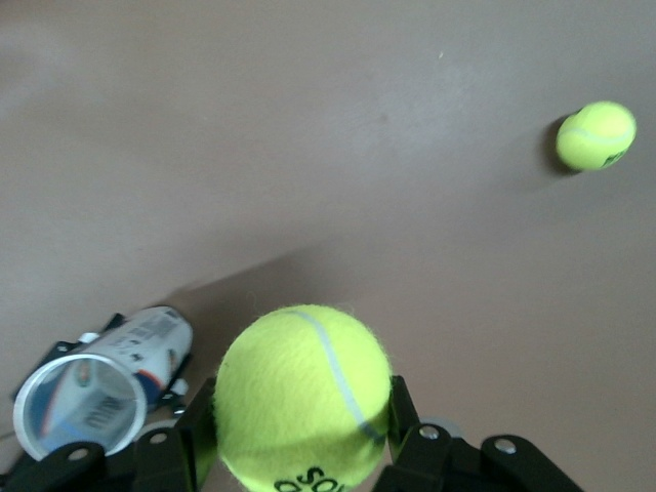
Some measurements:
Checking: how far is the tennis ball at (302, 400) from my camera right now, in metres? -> 0.124
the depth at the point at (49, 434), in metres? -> 0.297
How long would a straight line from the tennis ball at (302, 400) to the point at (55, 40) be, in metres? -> 0.477
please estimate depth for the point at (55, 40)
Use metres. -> 0.409
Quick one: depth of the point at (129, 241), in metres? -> 0.446
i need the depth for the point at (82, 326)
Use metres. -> 0.459
